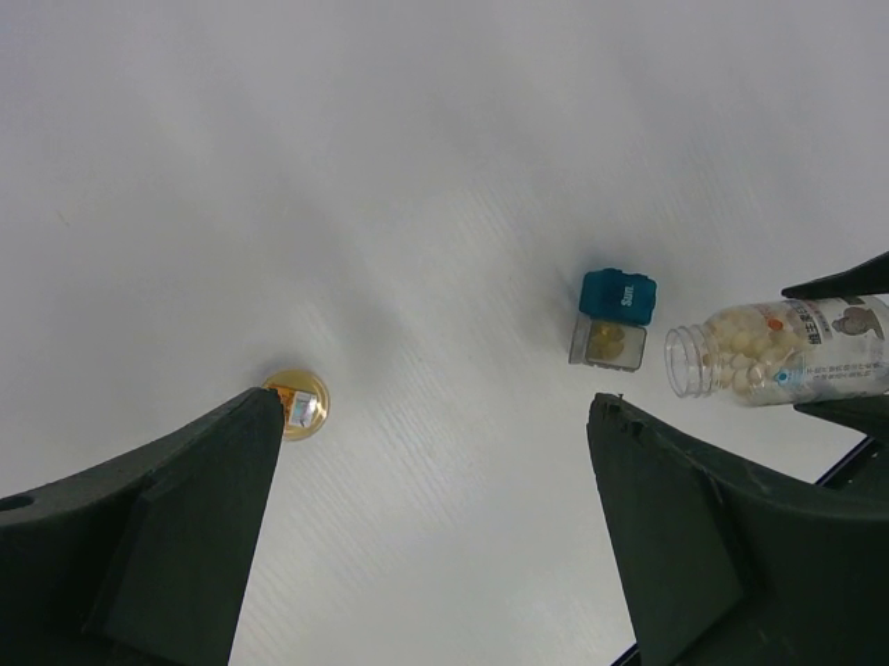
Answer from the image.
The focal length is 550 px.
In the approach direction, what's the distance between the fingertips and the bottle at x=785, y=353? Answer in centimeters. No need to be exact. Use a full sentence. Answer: For the fingertips to be even with the bottle at x=785, y=353, the arm must advance 6cm.
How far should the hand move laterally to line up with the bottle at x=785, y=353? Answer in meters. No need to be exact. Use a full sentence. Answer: To line the gripper up with the bottle at x=785, y=353, it needs to move 0.15m to the right.
